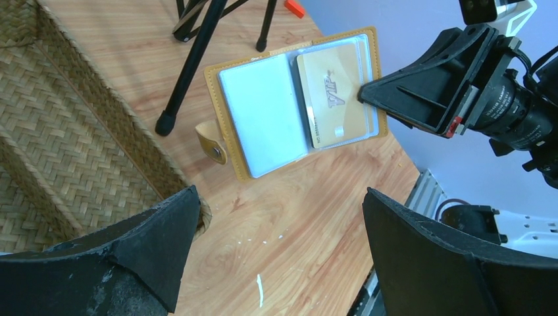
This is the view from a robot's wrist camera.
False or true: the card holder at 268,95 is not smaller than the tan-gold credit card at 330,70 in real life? true
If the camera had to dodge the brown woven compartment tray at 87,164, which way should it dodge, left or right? right
